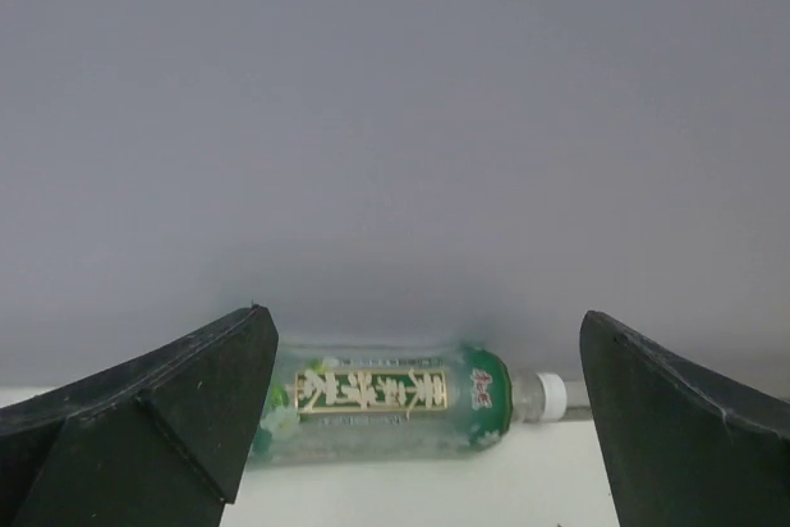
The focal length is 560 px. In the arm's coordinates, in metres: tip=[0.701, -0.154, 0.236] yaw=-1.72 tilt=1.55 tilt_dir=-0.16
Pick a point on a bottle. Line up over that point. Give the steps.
Bottle: pixel (376, 402)
Going straight down, the gripper lands at: (330, 516)
Offset right in the image: about 0.013 m
Offset up in the image: about 0.048 m
Image right, in the arm's axes = (cos(yaw), sin(yaw)) = (cos(-1.72), sin(-1.72)) = (-0.149, -0.989)
Image up, in the arm's axes = (-sin(yaw), cos(yaw)) = (0.989, -0.149)
Move = offset right * image right + offset up * image up = 0.013 * (-0.149, -0.989) + 0.048 * (0.989, -0.149) = (0.046, -0.020) m
Target = tip + move = (0.701, -0.154) + (0.046, -0.020) = (0.747, -0.174) m
Length of the move = sqrt(0.046^2 + (-0.020)^2) = 0.050 m
Lined up before the move (within 0.02 m)? 0.050 >= 0.02, so no
